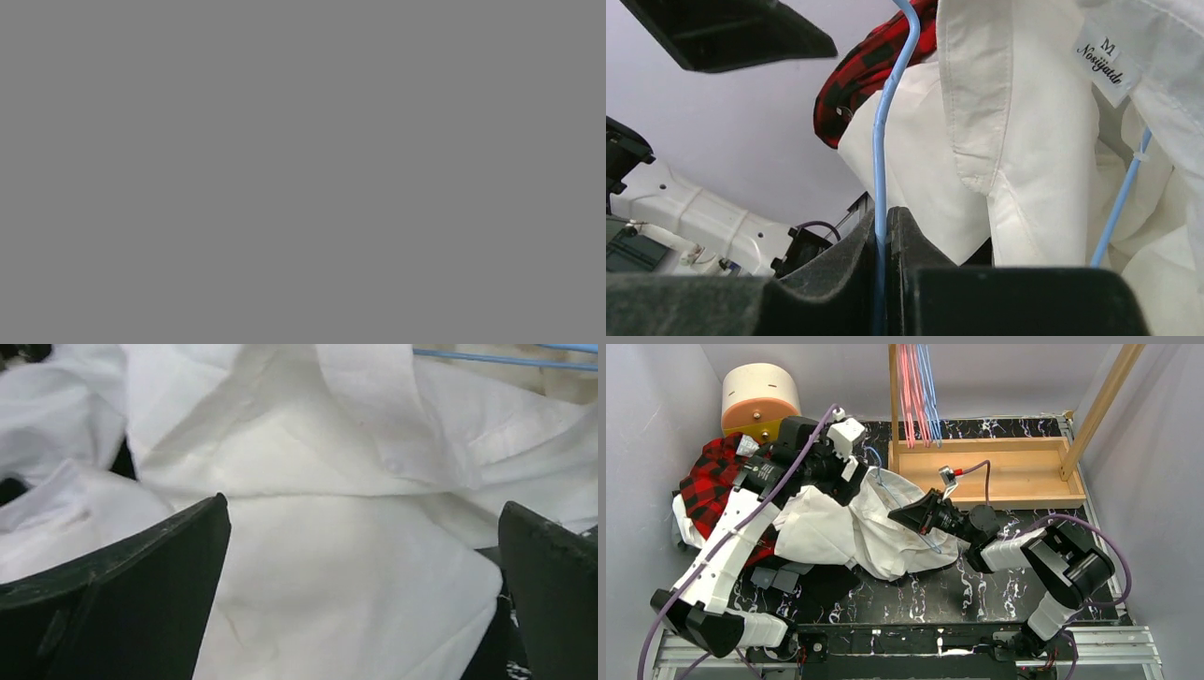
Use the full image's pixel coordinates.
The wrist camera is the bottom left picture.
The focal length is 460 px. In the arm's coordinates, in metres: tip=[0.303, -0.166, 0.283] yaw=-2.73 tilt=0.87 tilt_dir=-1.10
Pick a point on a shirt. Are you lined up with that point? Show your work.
Shirt: at (352, 520)
Where the gripper would land if lowered vertically: (377, 485)
Error right in the image: about -0.014 m
Error up in the image: about -0.020 m
Image right, in the arm's axes = (cos(yaw), sin(yaw)) = (cos(-2.73), sin(-2.73)) = (-0.916, -0.400)
Image up, in the arm's axes = (-sin(yaw), cos(yaw)) = (0.400, -0.916)
Move = error right * image right + error up * image up = -0.014 * (-0.916, -0.400) + (-0.020) * (0.400, -0.916) = (0.005, 0.024) m
Goal = tip + move = (0.303, -0.166) + (0.005, 0.024) = (0.308, -0.142) m
Distance to move = sqrt(0.005^2 + 0.024^2) = 0.025 m
Lined up (within 0.02 m)? 0.025 >= 0.02, so no
